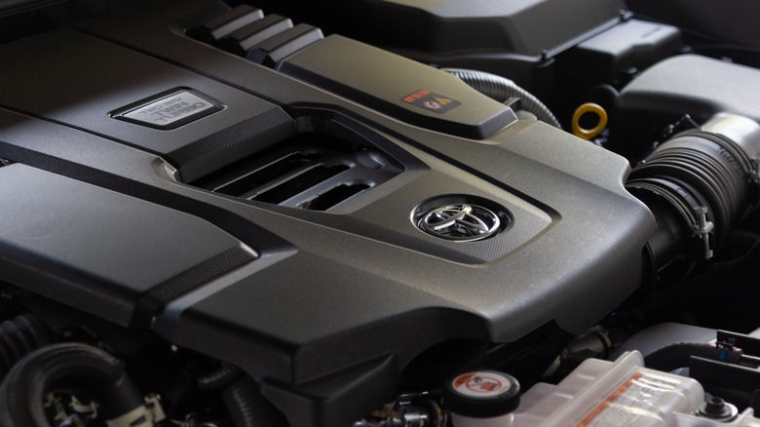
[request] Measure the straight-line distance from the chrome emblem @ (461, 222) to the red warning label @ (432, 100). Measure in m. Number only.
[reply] 0.24
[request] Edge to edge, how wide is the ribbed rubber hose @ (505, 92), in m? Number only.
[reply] 0.03
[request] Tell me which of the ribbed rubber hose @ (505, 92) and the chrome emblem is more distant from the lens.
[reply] ribbed rubber hose
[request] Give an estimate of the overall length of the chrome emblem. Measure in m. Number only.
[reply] 0.07
